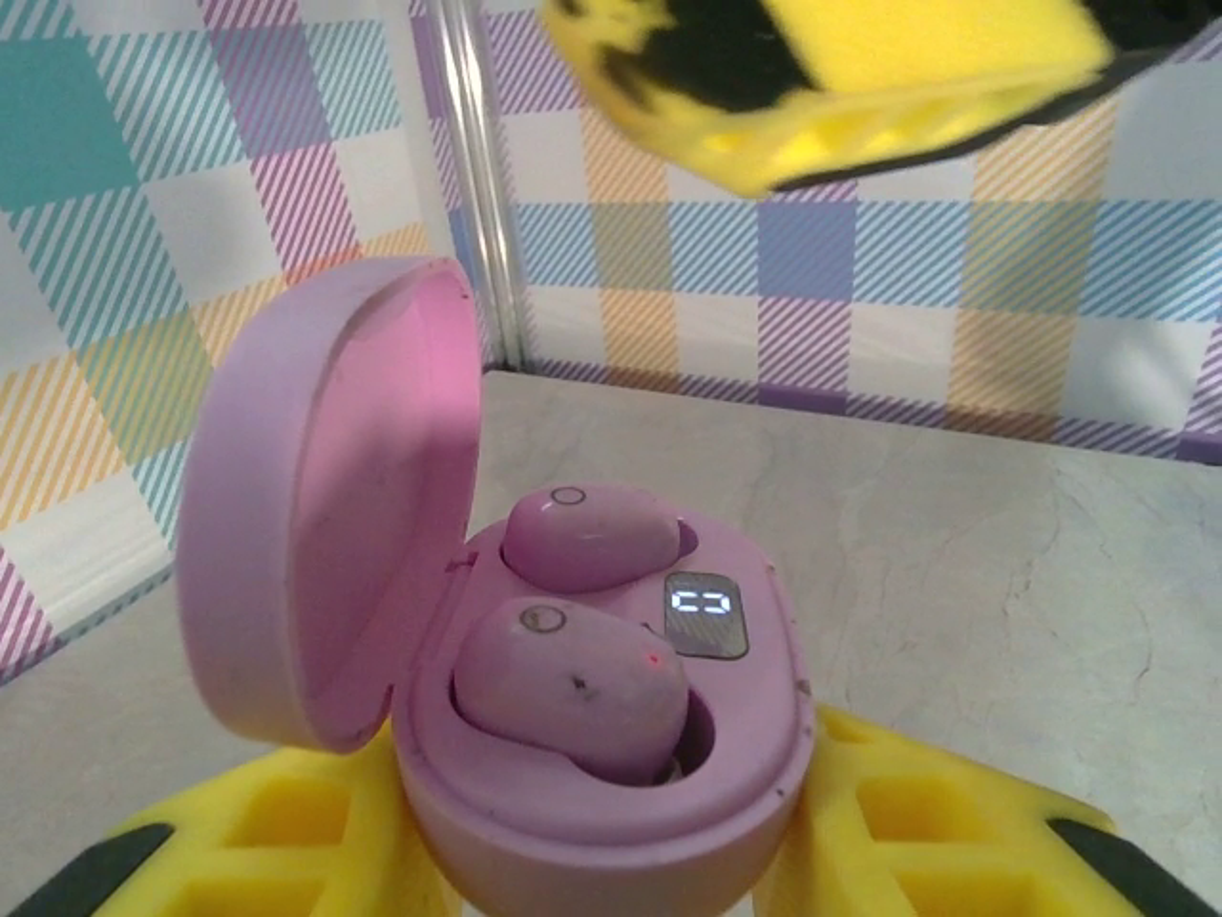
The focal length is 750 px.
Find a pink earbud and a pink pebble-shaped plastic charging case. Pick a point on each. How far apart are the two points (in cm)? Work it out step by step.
Pink earbud: pixel (569, 679), depth ≈ 6.2 cm
Pink pebble-shaped plastic charging case: pixel (337, 583), depth ≈ 7.2 cm
Difference in the image plane ≈ 2.4 cm
Depth difference = 7.2 - 6.2 = 1.0 cm
Distance = sqrt(difference in the image plane^2 + depth difference^2) = sqrt(2.4^2 + 1.0^2) = 2.6 cm
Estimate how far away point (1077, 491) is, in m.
0.513
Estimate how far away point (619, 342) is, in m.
0.820
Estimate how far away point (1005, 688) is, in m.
0.372
